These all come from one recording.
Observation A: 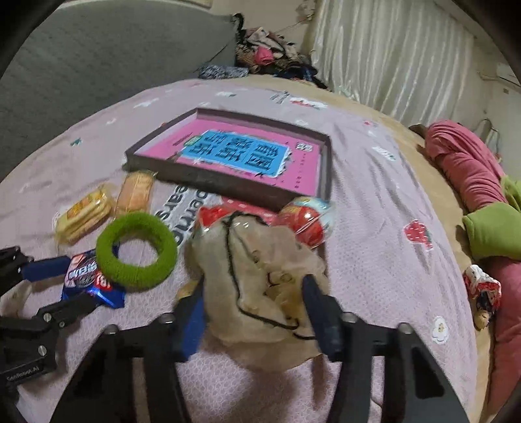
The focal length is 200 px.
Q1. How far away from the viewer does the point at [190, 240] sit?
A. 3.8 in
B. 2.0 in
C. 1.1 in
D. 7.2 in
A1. D

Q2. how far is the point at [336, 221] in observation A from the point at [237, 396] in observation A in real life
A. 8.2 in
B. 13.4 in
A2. A

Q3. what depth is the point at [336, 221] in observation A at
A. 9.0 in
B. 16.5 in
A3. A

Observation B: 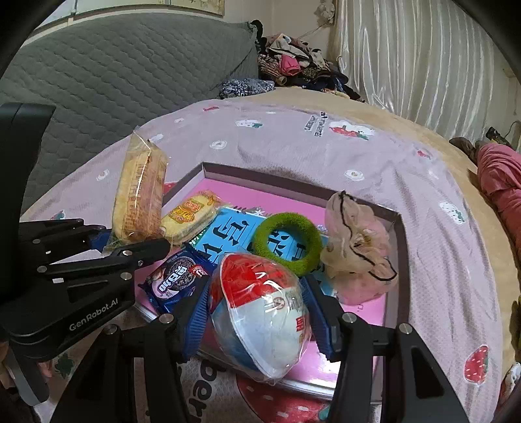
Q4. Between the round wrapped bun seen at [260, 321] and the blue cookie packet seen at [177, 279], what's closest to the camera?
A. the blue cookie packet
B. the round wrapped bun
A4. B

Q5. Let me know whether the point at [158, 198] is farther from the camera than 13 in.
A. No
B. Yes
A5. A

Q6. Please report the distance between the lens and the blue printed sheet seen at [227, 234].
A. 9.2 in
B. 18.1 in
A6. A

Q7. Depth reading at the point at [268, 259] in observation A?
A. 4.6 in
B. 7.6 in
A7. A

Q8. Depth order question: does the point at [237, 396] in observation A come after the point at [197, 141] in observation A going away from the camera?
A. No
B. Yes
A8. A

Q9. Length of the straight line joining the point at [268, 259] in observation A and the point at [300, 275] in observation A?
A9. 1.0 in

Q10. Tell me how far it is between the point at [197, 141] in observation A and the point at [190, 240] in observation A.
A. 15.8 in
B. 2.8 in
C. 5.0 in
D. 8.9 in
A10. D

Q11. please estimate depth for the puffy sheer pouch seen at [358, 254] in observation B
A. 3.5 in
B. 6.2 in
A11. B

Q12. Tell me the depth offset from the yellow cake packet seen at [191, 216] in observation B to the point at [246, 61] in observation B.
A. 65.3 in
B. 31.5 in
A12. B

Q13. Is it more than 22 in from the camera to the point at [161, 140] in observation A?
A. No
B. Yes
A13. A

